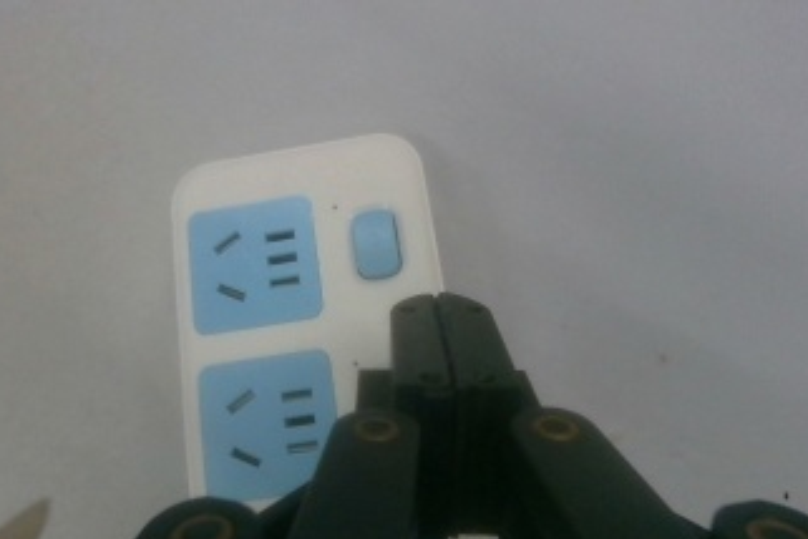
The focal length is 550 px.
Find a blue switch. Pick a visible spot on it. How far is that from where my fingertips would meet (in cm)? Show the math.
Where the fingertips would meet: pixel (430, 333), depth ≈ 11.2 cm
Blue switch: pixel (373, 232), depth ≈ 14.1 cm
Ahead = object depth − fingertip depth = 14.1 − 11.2 = 2.9 cm
Right of the fingertips ≈ -1.2 cm
Down from the fingertips ≈ -2.4 cm
Total distance = √(ahead² + right² + down²) = √(2.9² + (-1.2)² + (-2.4)²) = 4.0 cm
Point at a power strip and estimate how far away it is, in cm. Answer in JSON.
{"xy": [303, 235], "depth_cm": 14.3}
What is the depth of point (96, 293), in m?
0.17
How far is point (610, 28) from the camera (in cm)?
18.2
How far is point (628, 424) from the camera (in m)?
0.16
